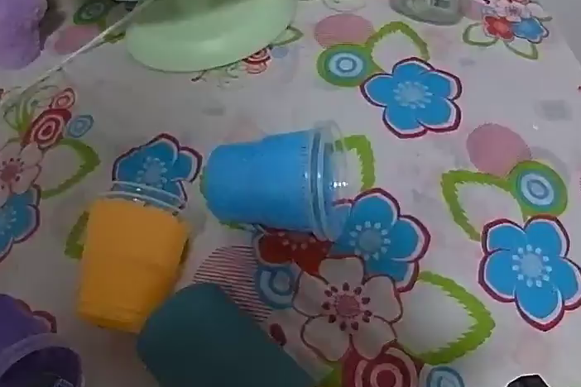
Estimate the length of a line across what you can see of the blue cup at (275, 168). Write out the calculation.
True size ≈ 6.1 cm
Edge pixels: (268, 135), (290, 230)
Apparent size = sqrt((290 - 268)^2 + (230 - 135)^2) = 98 px
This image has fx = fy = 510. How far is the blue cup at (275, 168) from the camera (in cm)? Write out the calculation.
Depth = focal length * true size / apparent size = 510 * 6.1 / 98 = 31.7 cm
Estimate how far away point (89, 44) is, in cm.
48.4
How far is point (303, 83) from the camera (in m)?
0.426
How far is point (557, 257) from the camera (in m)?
0.321
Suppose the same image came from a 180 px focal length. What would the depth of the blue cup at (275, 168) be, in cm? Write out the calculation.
Depth = focal length * true size / apparent size = 180 * 6.1 / 98 = 11.2 cm
